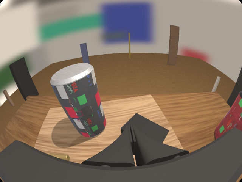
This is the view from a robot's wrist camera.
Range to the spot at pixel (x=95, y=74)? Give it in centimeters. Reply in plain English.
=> That's 223.1 centimetres.
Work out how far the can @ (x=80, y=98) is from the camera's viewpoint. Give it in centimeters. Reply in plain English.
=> Roughly 10.6 centimetres from the viewpoint.
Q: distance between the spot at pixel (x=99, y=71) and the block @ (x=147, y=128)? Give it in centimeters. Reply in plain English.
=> Just about 242.1 centimetres.
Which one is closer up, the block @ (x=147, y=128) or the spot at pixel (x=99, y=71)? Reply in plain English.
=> The block @ (x=147, y=128), I think.
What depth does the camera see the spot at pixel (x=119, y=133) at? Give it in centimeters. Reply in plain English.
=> Close to 16.3 centimetres.
